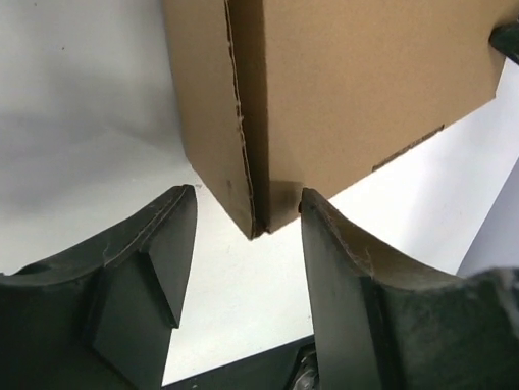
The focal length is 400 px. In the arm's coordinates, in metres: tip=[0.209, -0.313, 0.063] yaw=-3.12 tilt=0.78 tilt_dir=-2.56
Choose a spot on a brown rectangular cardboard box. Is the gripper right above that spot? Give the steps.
Brown rectangular cardboard box: at (330, 25)
Going straight down, the gripper lands at: (247, 192)
Offset right in the picture ≈ 0.024 m
Offset up in the picture ≈ 0.060 m
Picture right, in the arm's axes = (cos(yaw), sin(yaw)) = (cos(-3.12), sin(-3.12)) = (-1.000, -0.022)
Picture up, in the arm's axes = (-sin(yaw), cos(yaw)) = (0.022, -1.000)
Move = offset right × picture right + offset up × picture up = 0.024 × (-1.000, -0.022) + 0.060 × (0.022, -1.000) = (-0.023, -0.061) m
New position = tip + move = (0.209, -0.313) + (-0.023, -0.061) = (0.186, -0.374) m
Distance to move = √((-0.023)² + (-0.061)²) = 0.065 m
Lined up (within 0.02 m)? 0.065 ≥ 0.02, so no
